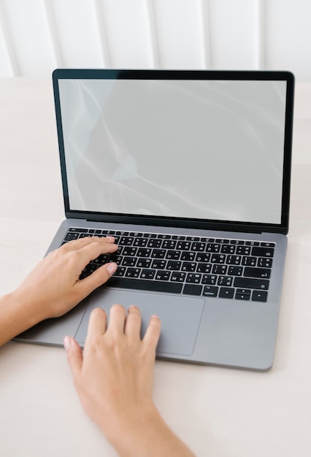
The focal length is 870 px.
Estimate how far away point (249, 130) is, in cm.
107.8
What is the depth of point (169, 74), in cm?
108.9
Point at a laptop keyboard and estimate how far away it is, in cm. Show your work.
Location: (185, 263)
Edge pixels: (62, 243), (269, 274)
Apparent size = sqrt((269 - 62)**2 + (274 - 243)**2) = 209 px
Actual size ~ 26.2 cm
Depth = focal length * actual size / apparent size = 870 * 26.2 / 209 = 109.1 cm
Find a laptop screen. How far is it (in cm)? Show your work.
Location: (174, 148)
Edge pixels: (63, 139), (282, 155)
Apparent size = sqrt((282 - 63)**2 + (155 - 139)**2) = 220 px
Actual size ~ 28.3 cm
Depth = focal length * actual size / apparent size = 870 * 28.3 / 220 = 111.9 cm
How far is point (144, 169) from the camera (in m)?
1.144
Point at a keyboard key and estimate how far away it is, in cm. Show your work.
Location: (144, 285)
Edge pixels: (107, 282), (182, 287)
Apparent size = sqrt((182 - 107)**2 + (287 - 282)**2) = 75 px
Actual size ~ 9.2 cm
Depth = focal length * actual size / apparent size = 870 * 9.2 / 75 = 106.7 cm
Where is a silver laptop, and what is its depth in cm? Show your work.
Location: (180, 203)
Edge pixels: (152, 71), (215, 363)
Apparent size = sqrt((215 - 152)**2 + (363 - 71)**2) = 299 px
Actual size ~ 37.9 cm
Depth = focal length * actual size / apparent size = 870 * 37.9 / 299 = 110.3 cm
